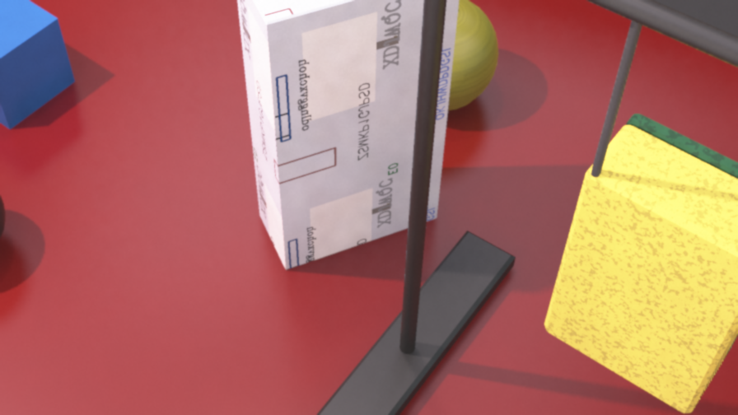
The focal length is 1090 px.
Camera-to-sponge at pixel [653, 263] range?
[1] 0.382 m
[2] 0.739 m
1
In this image, which is closer: the point at [363, 219] or the point at [441, 17]?
[1] the point at [363, 219]
[2] the point at [441, 17]
2
Can you tell how far the point at [88, 12] is from the camera?
[1] 0.198 m
[2] 0.373 m
[3] 0.105 m
[4] 0.703 m
4
Estimate the distance that separates the point at [88, 12] and the sponge at pixel [653, 263].
[1] 0.087 m
[2] 0.260 m
[3] 0.450 m
[4] 0.150 m
3
Where along the depth axis is the point at [680, 165], counting from the camera?
[1] 1.299 m
[2] 0.375 m
[3] 0.567 m
[4] 0.858 m
2
Give an estimate of the distance between the point at [594, 58] and the point at [441, 17].
[1] 0.746 m
[2] 0.339 m
2
please estimate depth for the point at [131, 77]
[1] 1.439 m
[2] 0.309 m
[3] 0.143 m
[4] 0.667 m
4
distance camera the point at [594, 58]
[1] 1.143 m
[2] 0.683 m
2
